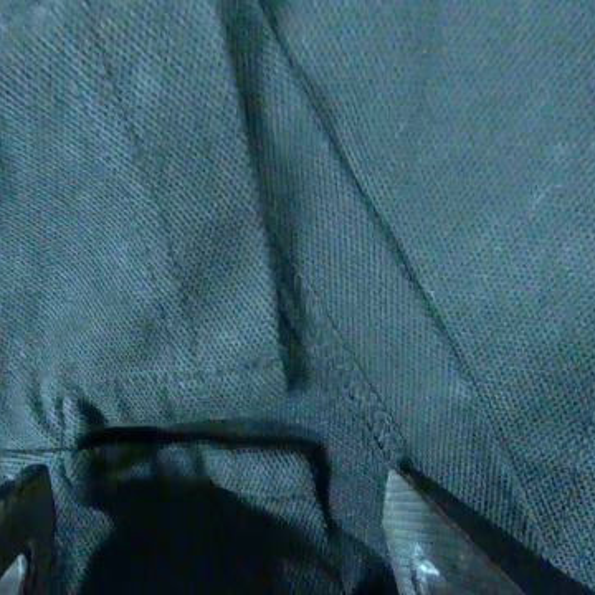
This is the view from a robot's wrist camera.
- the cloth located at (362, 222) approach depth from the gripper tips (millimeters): 15
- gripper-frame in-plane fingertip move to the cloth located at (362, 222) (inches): right: 0.9, up: 1.8
